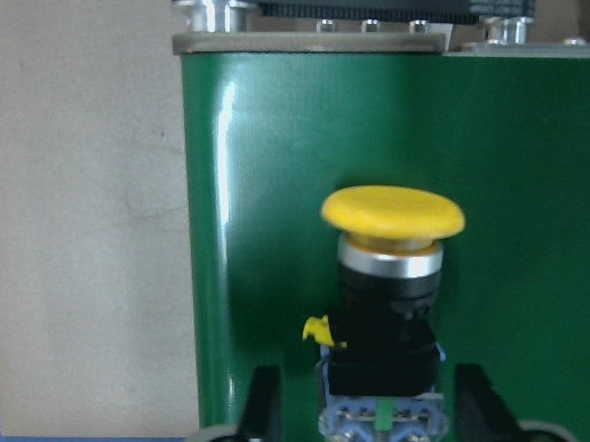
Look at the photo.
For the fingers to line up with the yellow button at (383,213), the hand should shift 0.4 centimeters right.
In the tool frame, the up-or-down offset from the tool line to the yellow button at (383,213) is 5.6 centimeters up.
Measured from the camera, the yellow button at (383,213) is 14.9 centimeters away.
